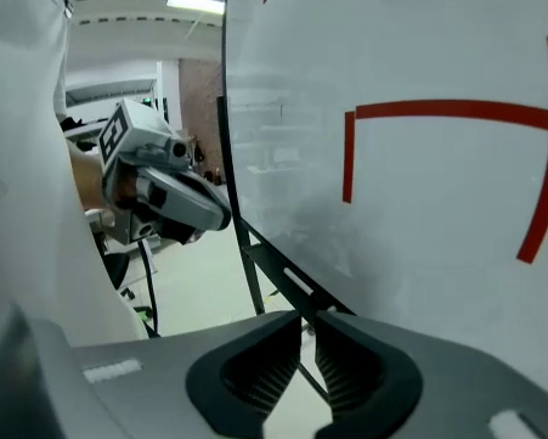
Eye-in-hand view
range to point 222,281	1428 mm
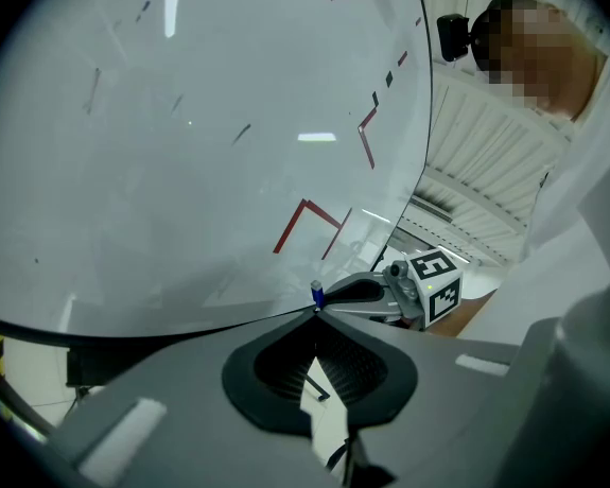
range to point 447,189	2215 mm
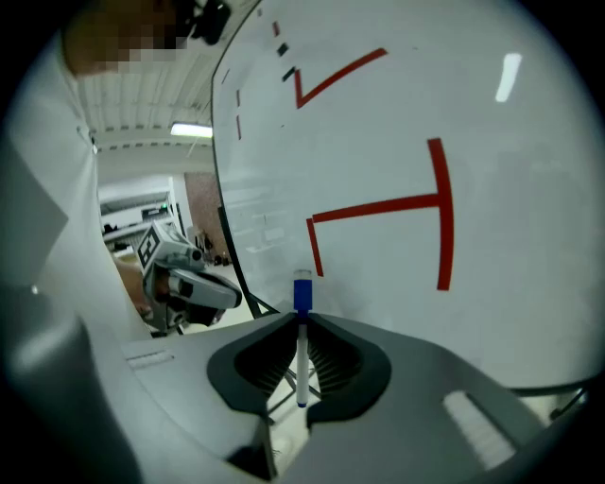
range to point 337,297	183 mm
